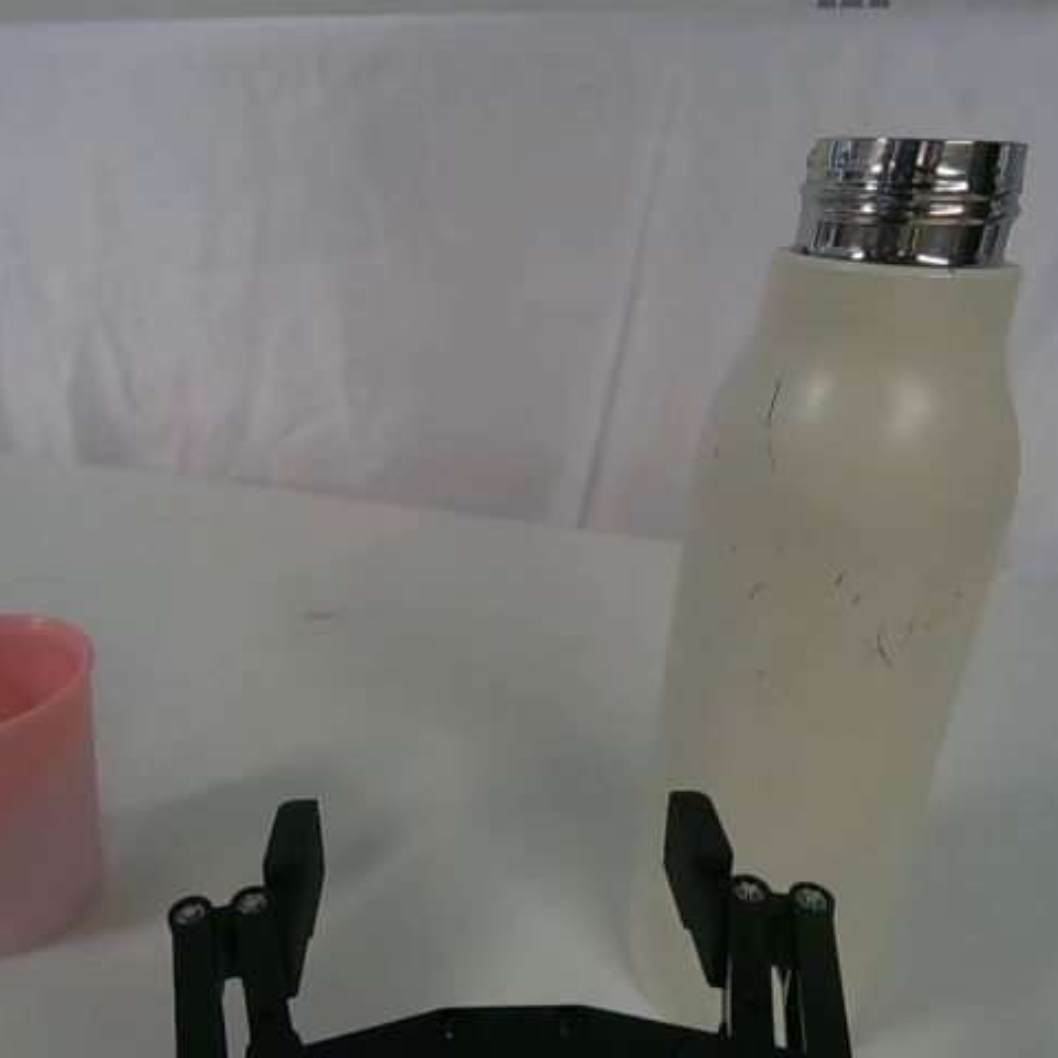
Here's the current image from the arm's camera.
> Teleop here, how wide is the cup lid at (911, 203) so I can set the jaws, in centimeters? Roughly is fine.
About 2 cm, judging by the image.
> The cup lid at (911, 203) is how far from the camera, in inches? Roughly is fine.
Around 6 in.
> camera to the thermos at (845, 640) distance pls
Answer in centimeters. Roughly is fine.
The thermos at (845, 640) sits about 18 cm away.
